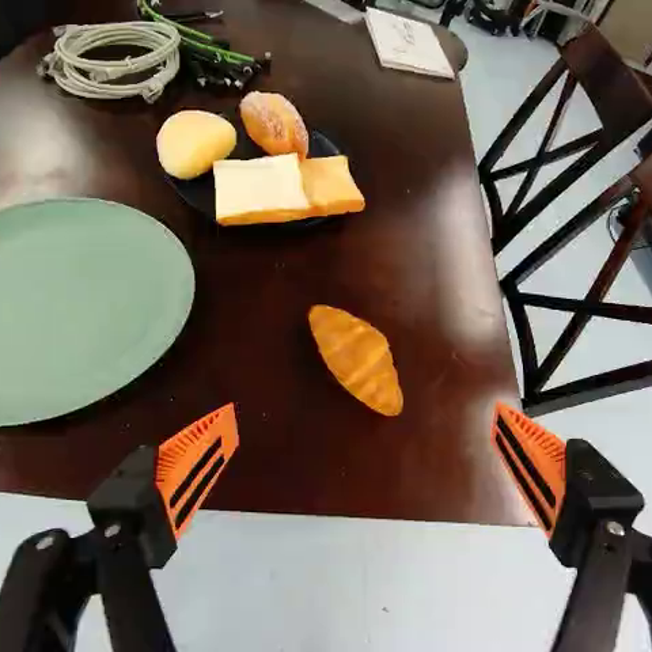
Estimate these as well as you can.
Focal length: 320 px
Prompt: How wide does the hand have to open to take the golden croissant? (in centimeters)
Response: Best guess: 6.6 cm.

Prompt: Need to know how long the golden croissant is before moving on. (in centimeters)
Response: Roughly 13.9 cm.

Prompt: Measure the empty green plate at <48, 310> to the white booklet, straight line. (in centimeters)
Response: Approximately 85.7 cm.

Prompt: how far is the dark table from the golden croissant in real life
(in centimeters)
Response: The distance is about 14.0 cm.

